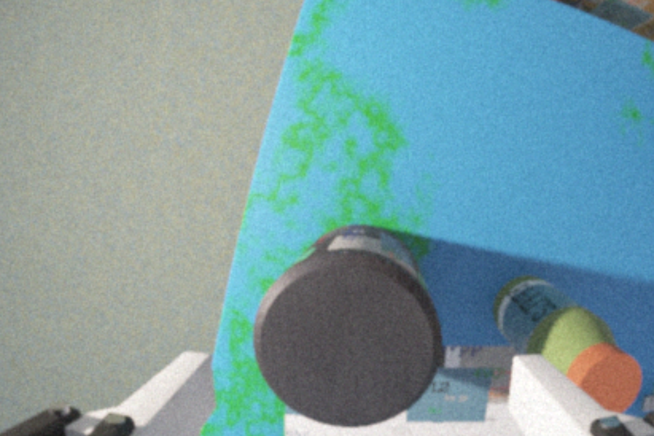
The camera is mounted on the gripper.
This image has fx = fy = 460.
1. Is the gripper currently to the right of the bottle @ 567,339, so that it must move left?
No.
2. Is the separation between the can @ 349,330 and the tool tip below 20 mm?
No.
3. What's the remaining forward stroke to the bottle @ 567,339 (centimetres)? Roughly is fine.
Roughly 5 cm.
